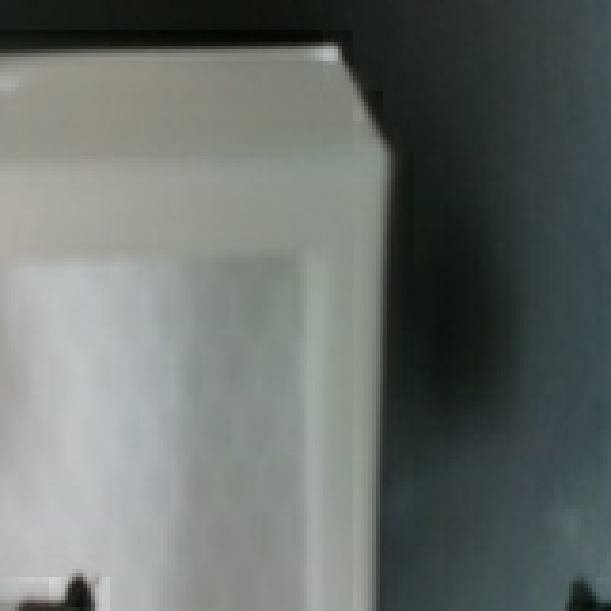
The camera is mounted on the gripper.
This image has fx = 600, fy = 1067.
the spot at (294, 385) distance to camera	9.4 cm
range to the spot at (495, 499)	10.1 cm
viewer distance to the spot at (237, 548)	9.9 cm
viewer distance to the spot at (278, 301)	9.1 cm
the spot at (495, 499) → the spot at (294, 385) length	3.6 cm
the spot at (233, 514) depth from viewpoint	9.8 cm
